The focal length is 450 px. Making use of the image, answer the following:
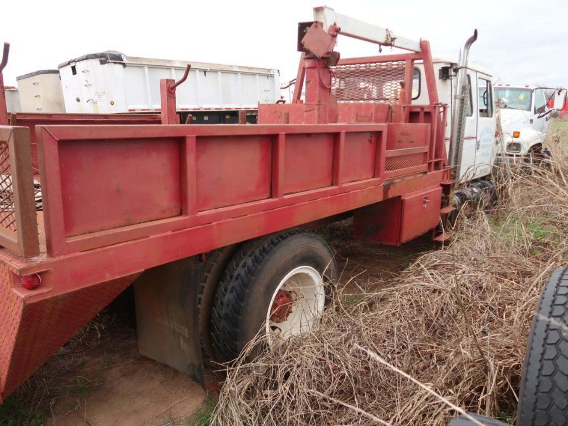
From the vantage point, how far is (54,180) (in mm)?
1673

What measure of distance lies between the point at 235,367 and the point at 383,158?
2000 mm

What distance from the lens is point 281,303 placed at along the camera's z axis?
3.02 meters

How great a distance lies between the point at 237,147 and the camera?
242 cm

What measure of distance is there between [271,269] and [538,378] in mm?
1504

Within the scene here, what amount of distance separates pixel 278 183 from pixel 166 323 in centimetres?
108

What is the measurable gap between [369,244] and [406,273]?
197 centimetres

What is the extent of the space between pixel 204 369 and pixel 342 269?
238 centimetres

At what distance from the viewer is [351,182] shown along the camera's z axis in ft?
11.0

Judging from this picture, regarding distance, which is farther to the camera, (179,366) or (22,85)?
(22,85)

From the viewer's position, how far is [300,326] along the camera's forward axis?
2844 mm

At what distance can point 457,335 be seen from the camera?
104 inches

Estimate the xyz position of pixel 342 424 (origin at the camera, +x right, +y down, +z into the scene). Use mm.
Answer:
(285, 1037, 2186)

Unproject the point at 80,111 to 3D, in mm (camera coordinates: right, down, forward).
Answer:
(-5623, -2797, 12297)

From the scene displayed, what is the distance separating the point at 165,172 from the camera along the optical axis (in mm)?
2113

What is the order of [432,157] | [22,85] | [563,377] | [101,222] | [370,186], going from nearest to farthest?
[563,377], [101,222], [370,186], [432,157], [22,85]

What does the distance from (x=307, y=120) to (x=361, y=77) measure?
1886mm

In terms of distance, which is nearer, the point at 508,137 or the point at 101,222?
the point at 101,222

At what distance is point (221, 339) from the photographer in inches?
106

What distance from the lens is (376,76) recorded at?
5.21 meters

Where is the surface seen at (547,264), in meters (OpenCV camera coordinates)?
(1.94, 0.38, 3.28)

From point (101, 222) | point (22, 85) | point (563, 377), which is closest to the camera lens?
point (563, 377)

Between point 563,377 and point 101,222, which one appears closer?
point 563,377
